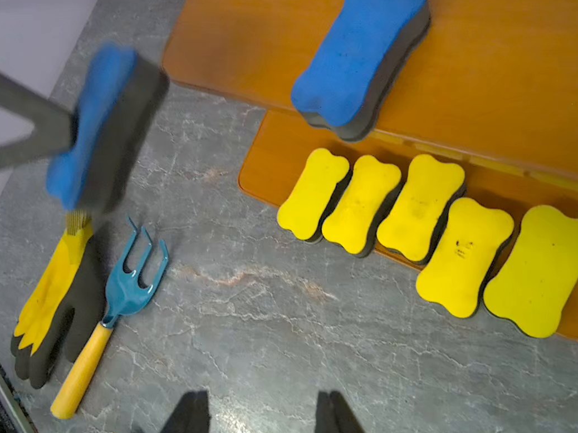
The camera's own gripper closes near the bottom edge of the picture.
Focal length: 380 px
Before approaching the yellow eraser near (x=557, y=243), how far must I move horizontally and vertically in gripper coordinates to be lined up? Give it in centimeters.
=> Move 17.8 centimeters right and 3.2 centimeters down.
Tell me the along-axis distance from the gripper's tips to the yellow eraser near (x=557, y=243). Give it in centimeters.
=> 12.9 centimeters.
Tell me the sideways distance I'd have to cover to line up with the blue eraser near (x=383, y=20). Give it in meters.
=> My estimate is 0.054 meters right.
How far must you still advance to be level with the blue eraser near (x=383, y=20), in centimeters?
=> The blue eraser near (x=383, y=20): 12.0 centimeters.
